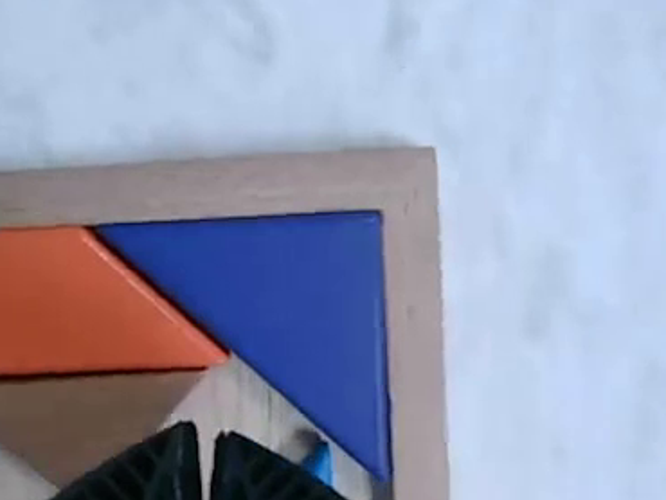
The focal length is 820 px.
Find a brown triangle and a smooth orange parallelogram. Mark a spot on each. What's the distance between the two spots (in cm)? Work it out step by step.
Brown triangle: pixel (71, 421), depth ≈ 15.8 cm
Smooth orange parallelogram: pixel (2, 301), depth ≈ 15.2 cm
Offset in the image plane ≈ 2.6 cm
Depth offset = 15.8 − 15.2 = 0.6 cm
Distance = √(offset in the image plane² + depth offset²) = √(2.6² + 0.6²) = 2.7 cm
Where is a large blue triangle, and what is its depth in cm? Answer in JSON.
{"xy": [287, 290], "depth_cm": 14.7}
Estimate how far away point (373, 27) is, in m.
0.15
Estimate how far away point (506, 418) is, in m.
0.16
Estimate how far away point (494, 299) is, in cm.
15.4
